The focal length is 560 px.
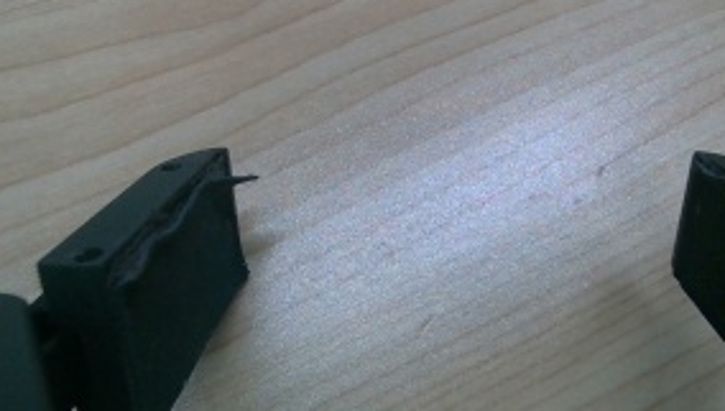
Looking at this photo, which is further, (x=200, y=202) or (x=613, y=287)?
(x=613, y=287)

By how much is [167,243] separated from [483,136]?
71mm

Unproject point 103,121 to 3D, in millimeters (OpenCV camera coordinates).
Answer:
(-52, -17, 118)

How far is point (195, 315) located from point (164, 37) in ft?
0.239

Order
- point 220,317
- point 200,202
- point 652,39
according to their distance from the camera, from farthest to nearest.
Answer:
point 652,39
point 220,317
point 200,202

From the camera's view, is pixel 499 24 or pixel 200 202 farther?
pixel 499 24

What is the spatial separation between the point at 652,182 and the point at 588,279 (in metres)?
0.028

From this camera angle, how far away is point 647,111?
122 mm

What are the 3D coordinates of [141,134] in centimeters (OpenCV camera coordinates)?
(-4.4, -1.5, 11.7)

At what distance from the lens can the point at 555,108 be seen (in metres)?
0.121

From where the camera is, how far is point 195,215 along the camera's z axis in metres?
0.079

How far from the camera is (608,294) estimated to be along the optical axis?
0.344ft

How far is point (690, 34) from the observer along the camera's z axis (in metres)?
0.131

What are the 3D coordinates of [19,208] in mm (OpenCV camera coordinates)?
(-63, 0, 110)

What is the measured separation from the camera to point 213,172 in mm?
86

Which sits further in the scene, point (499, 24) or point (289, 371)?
point (499, 24)

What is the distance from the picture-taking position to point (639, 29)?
131 mm

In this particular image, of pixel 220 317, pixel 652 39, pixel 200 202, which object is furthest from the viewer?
pixel 652 39

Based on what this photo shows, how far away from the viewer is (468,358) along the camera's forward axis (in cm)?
10.0

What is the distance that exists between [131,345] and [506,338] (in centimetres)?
6.4

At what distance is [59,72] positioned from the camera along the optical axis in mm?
122

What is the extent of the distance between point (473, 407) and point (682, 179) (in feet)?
0.223
